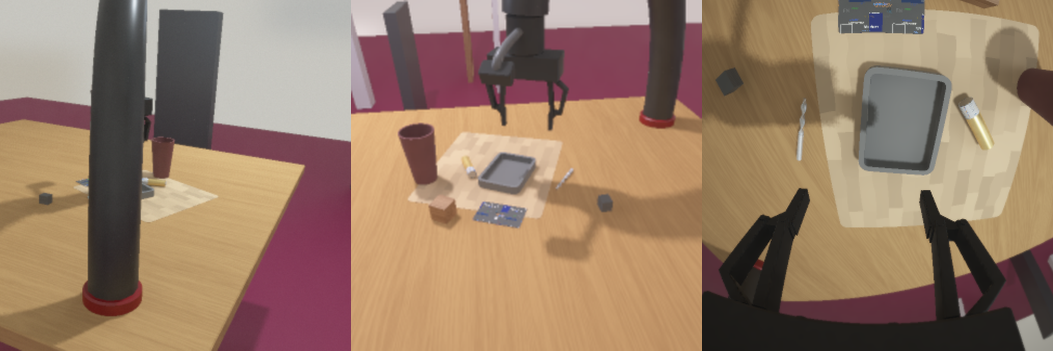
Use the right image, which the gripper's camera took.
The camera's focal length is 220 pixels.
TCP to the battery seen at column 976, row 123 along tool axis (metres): 0.09
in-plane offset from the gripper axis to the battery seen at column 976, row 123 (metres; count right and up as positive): [+0.12, +0.03]
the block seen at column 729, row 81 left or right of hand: left
